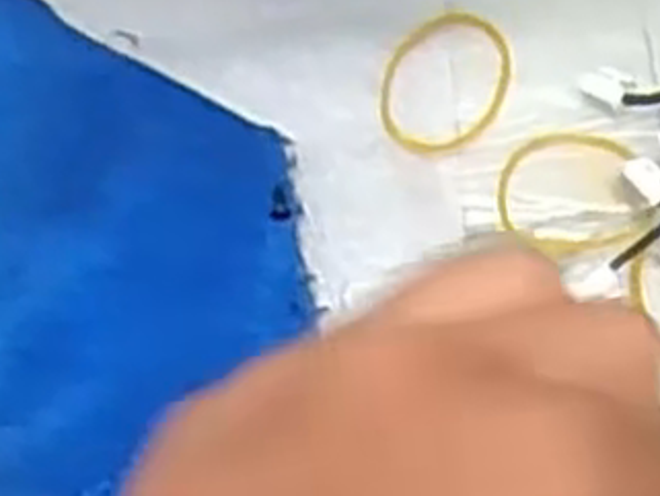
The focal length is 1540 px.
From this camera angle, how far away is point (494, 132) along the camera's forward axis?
311 mm

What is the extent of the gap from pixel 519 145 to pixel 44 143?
0.310 feet

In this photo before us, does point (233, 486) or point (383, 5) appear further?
point (383, 5)

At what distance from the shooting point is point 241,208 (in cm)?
30.5

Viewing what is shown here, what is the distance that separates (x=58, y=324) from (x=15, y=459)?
2.7 centimetres

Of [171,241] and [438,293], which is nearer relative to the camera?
[438,293]

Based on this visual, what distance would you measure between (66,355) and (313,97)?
0.072 metres

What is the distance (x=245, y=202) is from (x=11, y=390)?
56 millimetres

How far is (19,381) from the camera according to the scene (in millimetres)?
296

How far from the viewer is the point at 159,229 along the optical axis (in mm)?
305

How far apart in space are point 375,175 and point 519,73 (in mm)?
38

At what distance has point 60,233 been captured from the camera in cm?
30.6

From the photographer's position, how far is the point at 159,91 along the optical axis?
1.018 feet

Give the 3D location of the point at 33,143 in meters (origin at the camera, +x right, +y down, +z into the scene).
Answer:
(-0.058, -0.021, 0.313)

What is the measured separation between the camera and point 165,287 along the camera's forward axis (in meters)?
0.302

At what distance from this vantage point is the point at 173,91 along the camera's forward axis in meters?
0.310

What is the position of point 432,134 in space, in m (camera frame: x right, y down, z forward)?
(0.021, -0.023, 0.312)

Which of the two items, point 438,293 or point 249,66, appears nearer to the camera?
point 438,293

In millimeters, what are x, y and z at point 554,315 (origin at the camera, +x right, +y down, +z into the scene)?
(30, 9, 208)

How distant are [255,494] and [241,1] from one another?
167 millimetres

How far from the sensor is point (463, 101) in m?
0.314
